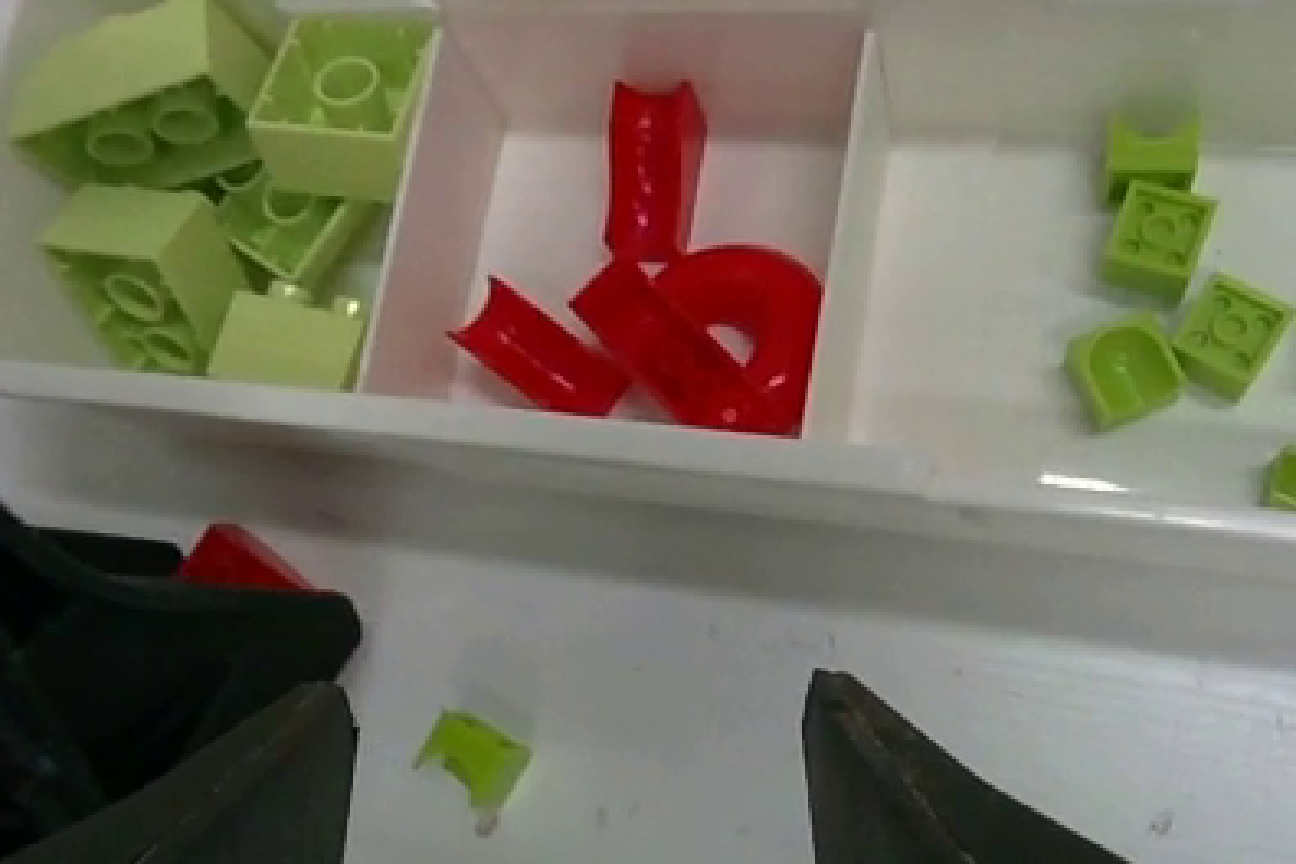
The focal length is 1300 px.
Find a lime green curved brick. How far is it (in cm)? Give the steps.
Position in the image: (139, 103)
Opposite edges: (18, 88), (260, 88)
Size in the image = 260 - 18 = 242 px
True size: about 5.0 cm
Distance = focal length * true size / size in the image = 1300 * 5.0 / 242 = 26.9 cm
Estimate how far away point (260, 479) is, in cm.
29.7
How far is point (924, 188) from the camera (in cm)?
26.3
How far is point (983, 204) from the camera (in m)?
0.259
